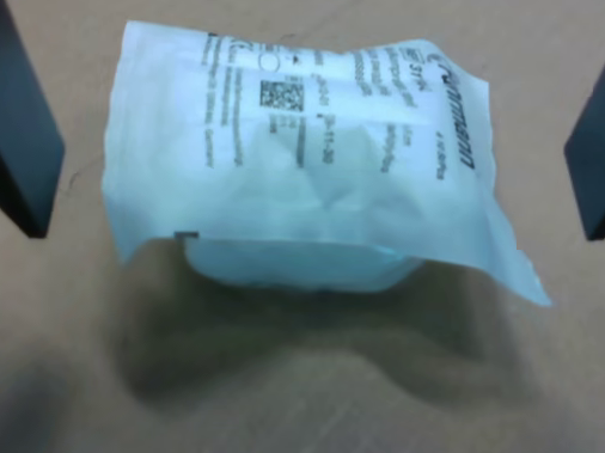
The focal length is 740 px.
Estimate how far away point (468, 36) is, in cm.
21.9
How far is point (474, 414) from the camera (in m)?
0.137
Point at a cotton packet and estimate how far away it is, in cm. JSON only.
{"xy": [306, 165], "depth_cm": 13.3}
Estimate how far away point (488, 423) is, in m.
0.136
